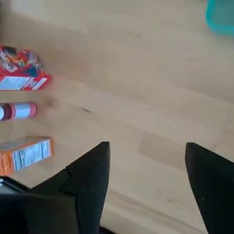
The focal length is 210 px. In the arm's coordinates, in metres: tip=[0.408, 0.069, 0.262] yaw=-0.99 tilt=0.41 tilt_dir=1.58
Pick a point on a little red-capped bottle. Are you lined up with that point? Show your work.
Little red-capped bottle: pixel (8, 112)
Where the gripper would land: (191, 105)
Gap right in the image ~ -0.326 m
Gap up in the image ~ -0.014 m
Image right, in the arm's axes = (cos(yaw), sin(yaw)) = (cos(-0.99), sin(-0.99)) = (0.549, -0.836)
Image up, in the arm's axes = (-sin(yaw), cos(yaw)) = (0.836, 0.549)
Move = gap right * image right + gap up * image up = -0.326 * (0.549, -0.836) + (-0.014) * (0.836, 0.549) = (-0.191, 0.265) m
Target = tip + move = (0.408, 0.069) + (-0.191, 0.265) = (0.217, 0.334) m
Length of the move = sqrt((-0.191)**2 + 0.265**2) = 0.327 m
Lined up (within 0.02 m)? 0.327 >= 0.02, so no
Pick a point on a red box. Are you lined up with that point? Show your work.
Red box: pixel (8, 66)
Where the gripper would land: (191, 105)
Gap right in the image ~ -0.291 m
Gap up in the image ~ 0.067 m
Image right, in the arm's axes = (cos(yaw), sin(yaw)) = (cos(-0.99), sin(-0.99)) = (0.549, -0.836)
Image up, in the arm's axes = (-sin(yaw), cos(yaw)) = (0.836, 0.549)
Move = gap right * image right + gap up * image up = -0.291 * (0.549, -0.836) + 0.067 * (0.836, 0.549) = (-0.104, 0.280) m
Target = tip + move = (0.408, 0.069) + (-0.104, 0.280) = (0.304, 0.349) m
Length of the move = sqrt((-0.104)**2 + 0.280**2) = 0.299 m
Lined up (within 0.02 m)? 0.299 >= 0.02, so no
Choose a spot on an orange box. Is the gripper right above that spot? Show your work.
Orange box: pixel (14, 156)
Where the gripper would land: (191, 105)
Gap right in the image ~ -0.286 m
Gap up in the image ~ -0.087 m
Image right, in the arm's axes = (cos(yaw), sin(yaw)) = (cos(-0.99), sin(-0.99)) = (0.549, -0.836)
Image up, in the arm's axes = (-sin(yaw), cos(yaw)) = (0.836, 0.549)
Move = gap right * image right + gap up * image up = -0.286 * (0.549, -0.836) + (-0.087) * (0.836, 0.549) = (-0.230, 0.191) m
Target = tip + move = (0.408, 0.069) + (-0.230, 0.191) = (0.178, 0.260) m
Length of the move = sqrt((-0.230)**2 + 0.191**2) = 0.299 m
Lined up (within 0.02 m)? 0.299 >= 0.02, so no
